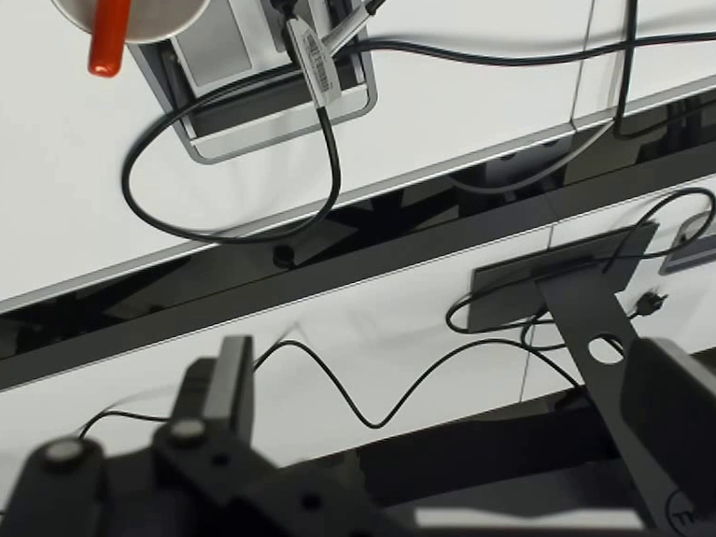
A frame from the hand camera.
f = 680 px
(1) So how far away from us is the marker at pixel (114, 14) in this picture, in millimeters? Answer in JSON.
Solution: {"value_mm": 325}
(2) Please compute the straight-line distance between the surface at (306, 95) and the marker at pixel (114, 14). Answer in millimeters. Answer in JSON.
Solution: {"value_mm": 232}
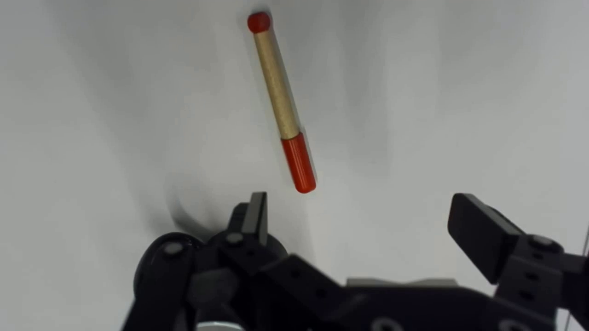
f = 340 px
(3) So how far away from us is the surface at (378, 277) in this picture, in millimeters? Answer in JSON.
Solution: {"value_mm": 313}
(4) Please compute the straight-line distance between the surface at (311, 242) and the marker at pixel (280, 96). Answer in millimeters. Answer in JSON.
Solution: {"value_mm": 135}
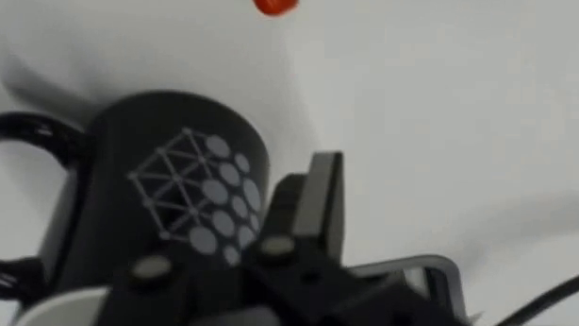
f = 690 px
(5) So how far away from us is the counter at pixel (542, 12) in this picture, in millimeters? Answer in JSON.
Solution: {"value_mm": 263}
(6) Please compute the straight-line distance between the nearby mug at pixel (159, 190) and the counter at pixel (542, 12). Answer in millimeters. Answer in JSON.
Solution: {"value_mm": 161}
